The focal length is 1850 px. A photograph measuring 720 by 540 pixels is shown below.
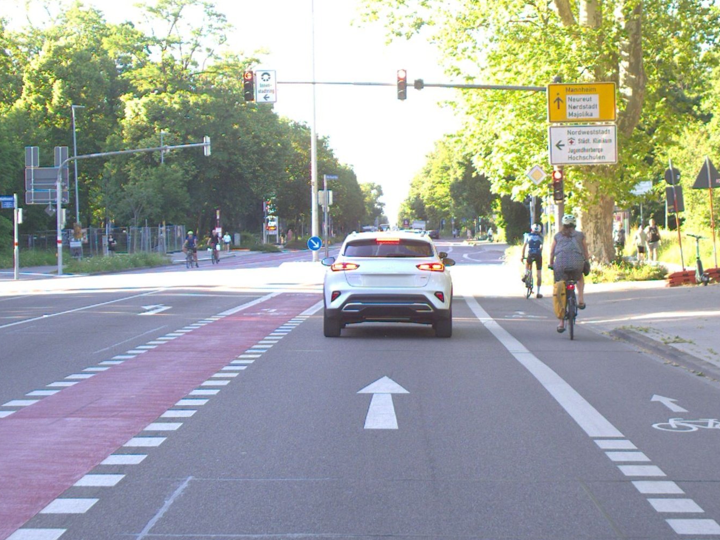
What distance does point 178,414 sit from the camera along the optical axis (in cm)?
1480

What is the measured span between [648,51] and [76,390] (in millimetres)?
36742

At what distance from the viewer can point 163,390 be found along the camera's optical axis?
56.0 ft

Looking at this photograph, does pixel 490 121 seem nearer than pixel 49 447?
No

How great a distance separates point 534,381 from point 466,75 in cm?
3417

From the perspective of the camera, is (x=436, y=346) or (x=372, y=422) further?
(x=436, y=346)

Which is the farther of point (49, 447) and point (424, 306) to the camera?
point (424, 306)

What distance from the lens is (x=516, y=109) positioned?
51.8 meters

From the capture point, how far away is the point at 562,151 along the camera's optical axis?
5246 cm

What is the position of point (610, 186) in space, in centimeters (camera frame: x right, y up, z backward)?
(715, 236, -5265)

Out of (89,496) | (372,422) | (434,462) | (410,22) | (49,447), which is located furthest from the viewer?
(410,22)

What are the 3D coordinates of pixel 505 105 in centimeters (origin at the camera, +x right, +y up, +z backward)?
(441, 492, -5581)

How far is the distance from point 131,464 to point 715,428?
4612 millimetres

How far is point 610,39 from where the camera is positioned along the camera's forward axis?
52688mm

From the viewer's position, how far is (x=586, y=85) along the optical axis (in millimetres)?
49177

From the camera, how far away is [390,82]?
4986cm

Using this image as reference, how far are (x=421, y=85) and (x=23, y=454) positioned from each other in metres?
38.1

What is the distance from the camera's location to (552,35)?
60228mm

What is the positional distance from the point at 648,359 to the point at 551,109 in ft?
102

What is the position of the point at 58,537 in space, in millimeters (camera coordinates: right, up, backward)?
(-1458, -1284, -8923)

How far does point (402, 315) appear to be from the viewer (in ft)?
83.2

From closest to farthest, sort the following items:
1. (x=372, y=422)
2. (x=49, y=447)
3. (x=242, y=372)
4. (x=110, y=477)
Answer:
(x=110, y=477)
(x=49, y=447)
(x=372, y=422)
(x=242, y=372)

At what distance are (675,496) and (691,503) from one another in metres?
0.30
